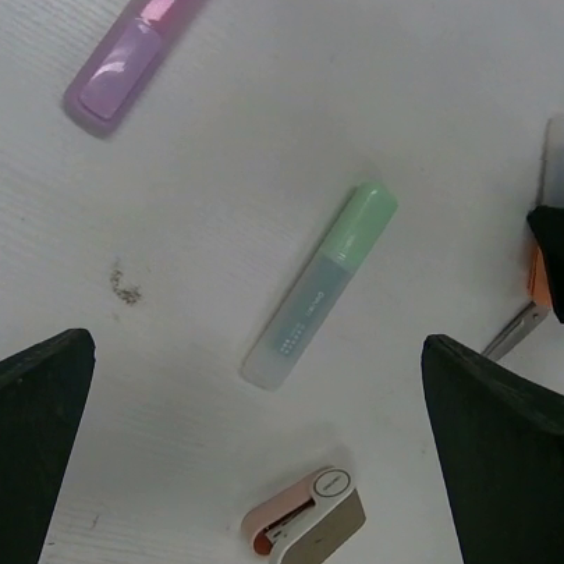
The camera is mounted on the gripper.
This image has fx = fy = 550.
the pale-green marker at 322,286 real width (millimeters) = 24
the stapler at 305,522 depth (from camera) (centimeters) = 28
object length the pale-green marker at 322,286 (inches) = 5
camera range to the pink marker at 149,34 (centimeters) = 22
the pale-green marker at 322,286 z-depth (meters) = 0.27
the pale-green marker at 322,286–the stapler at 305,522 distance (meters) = 0.12
